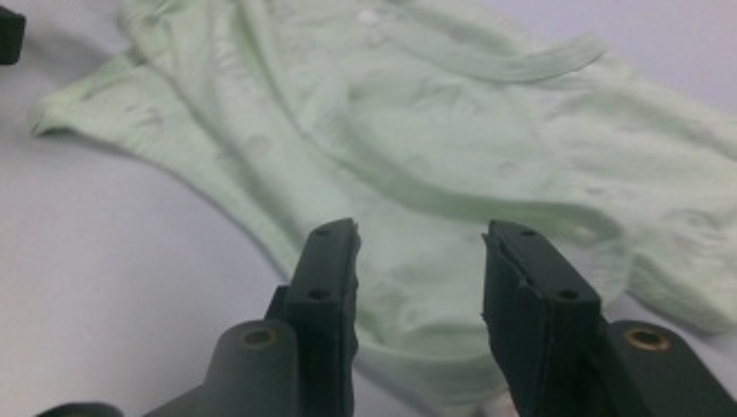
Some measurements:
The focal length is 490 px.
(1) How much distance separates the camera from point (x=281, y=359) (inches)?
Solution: The distance from the camera to point (x=281, y=359) is 2.4 in.
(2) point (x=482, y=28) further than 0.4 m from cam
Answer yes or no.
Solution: no
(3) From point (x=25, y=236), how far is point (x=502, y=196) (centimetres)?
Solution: As the crow flies, point (x=25, y=236) to point (x=502, y=196) is 15.5 cm.
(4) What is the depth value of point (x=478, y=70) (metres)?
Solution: Point (x=478, y=70) is at a depth of 0.199 m.
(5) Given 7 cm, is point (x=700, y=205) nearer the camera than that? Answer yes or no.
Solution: no
